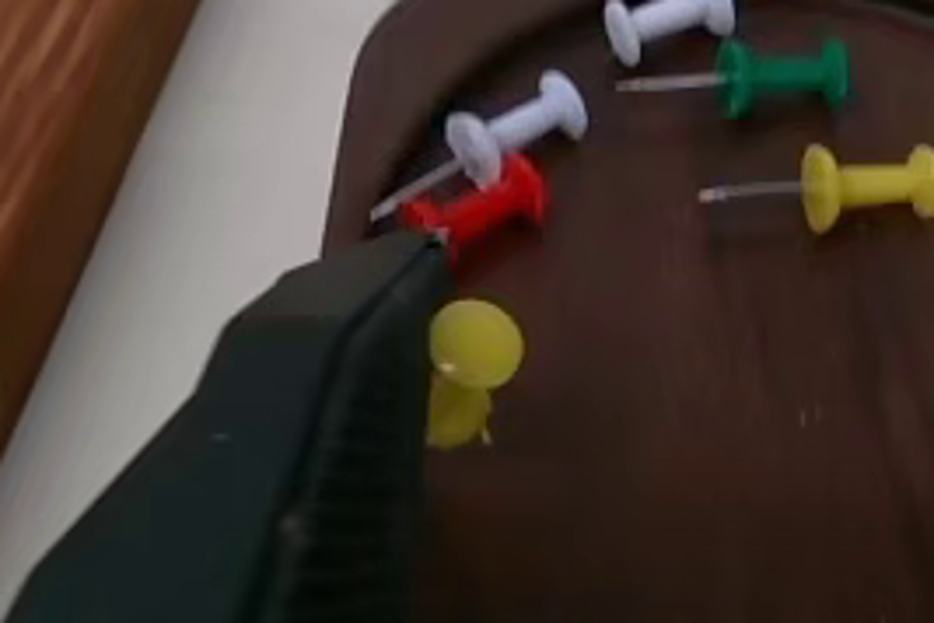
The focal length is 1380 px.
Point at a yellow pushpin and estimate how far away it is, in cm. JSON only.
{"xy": [470, 337], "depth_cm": 12.0}
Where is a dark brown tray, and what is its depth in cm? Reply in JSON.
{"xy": [799, 558], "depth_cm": 11.5}
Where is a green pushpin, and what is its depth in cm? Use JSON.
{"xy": [750, 75], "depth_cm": 14.2}
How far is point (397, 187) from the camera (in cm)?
13.3
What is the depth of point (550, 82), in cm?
13.7
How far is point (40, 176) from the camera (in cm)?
12.6
